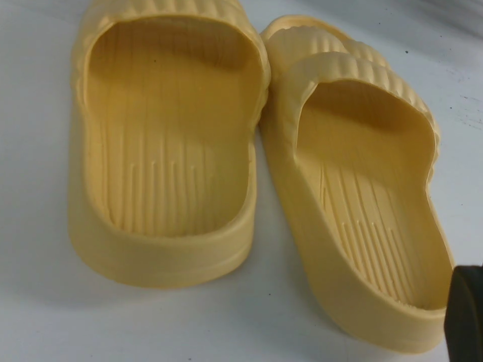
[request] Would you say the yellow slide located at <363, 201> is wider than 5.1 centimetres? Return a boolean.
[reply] True
